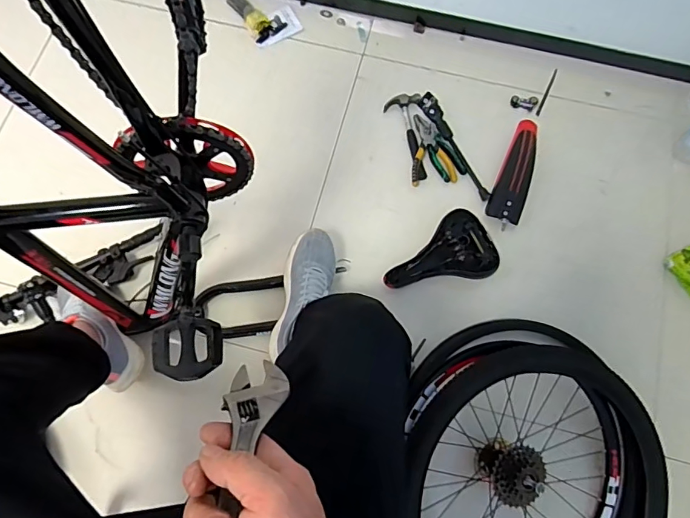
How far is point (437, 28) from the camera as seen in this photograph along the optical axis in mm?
1221

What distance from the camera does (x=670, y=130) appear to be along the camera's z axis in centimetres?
111.8

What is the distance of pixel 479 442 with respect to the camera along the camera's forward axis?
0.865 metres

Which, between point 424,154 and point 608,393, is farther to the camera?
point 424,154

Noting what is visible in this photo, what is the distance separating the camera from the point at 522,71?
3.871ft

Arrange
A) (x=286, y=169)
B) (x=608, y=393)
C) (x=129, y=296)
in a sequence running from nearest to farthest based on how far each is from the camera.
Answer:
(x=608, y=393) < (x=129, y=296) < (x=286, y=169)

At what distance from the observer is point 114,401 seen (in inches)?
37.63

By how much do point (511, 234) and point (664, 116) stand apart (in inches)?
19.35

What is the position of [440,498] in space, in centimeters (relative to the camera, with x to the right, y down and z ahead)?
(17.6, 43.8, 83.7)

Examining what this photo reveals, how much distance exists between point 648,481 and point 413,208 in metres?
0.698

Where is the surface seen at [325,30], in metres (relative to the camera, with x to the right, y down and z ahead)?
(-0.051, -0.586, 1.234)

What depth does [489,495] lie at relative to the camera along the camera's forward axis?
83.8cm

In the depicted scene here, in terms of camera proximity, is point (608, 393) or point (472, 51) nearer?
point (608, 393)

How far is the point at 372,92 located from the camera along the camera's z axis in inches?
45.83

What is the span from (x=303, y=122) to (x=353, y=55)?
0.223 metres

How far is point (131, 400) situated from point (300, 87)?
830 mm

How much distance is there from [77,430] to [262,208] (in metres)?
0.599

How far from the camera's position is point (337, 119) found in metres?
1.158

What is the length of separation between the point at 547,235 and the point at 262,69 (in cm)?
80.4

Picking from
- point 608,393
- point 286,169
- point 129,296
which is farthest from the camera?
point 286,169

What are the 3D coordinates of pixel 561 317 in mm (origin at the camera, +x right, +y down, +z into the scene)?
(471, 128, 1011)

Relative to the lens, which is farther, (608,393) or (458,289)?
(458,289)

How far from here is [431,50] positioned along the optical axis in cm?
120.6
